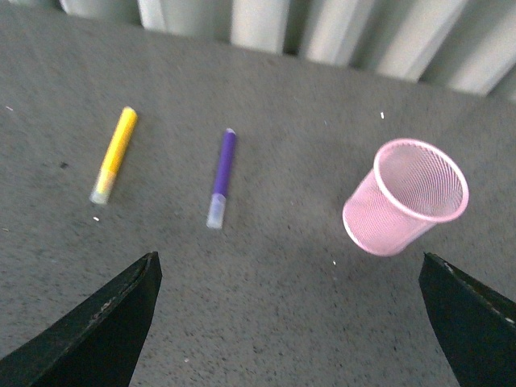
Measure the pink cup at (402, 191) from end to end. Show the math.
True span ~ 12.2 cm
Endpoints: (345, 226), (452, 161)
Apparent span = sqrt((452 - 345)**2 + (226 - 161)**2) = 125 px
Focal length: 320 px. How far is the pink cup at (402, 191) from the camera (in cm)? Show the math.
Depth = focal length * true span / apparent span = 320 * 12.2 / 125 = 31.2 cm
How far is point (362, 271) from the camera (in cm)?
33.5
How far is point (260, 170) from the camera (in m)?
0.385
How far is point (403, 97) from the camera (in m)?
0.494
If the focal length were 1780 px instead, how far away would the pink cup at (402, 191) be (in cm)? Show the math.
Depth = focal length * true span / apparent span = 1780 * 12.2 / 125 = 173.7 cm
